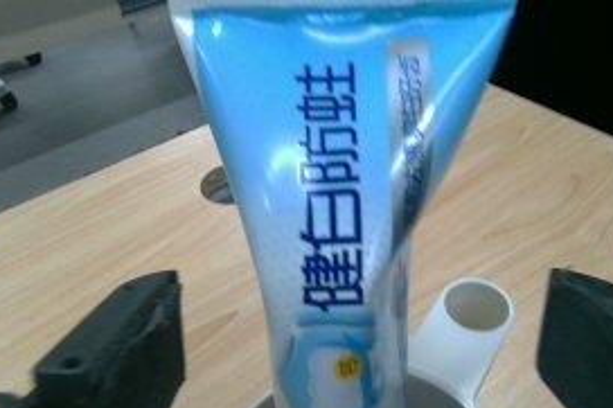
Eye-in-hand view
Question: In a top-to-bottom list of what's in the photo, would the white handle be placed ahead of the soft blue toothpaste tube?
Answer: no

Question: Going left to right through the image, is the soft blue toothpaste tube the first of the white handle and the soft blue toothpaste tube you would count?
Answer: yes

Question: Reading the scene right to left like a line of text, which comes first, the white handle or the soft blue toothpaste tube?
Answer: the white handle

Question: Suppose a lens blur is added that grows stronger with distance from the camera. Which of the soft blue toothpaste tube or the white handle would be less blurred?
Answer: the soft blue toothpaste tube

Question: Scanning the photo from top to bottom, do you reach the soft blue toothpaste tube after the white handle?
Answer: no

